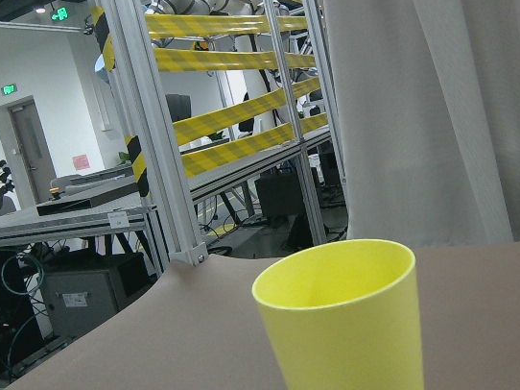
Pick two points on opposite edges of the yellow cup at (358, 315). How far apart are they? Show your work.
True size ≈ 7.0 cm
Edges: (263, 322), (419, 312)
Size in the image = sqrt((419 - 263)^2 + (322 - 312)^2) = 156 px
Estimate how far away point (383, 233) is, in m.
1.012
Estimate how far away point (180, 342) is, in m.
0.382
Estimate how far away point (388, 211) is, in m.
1.006
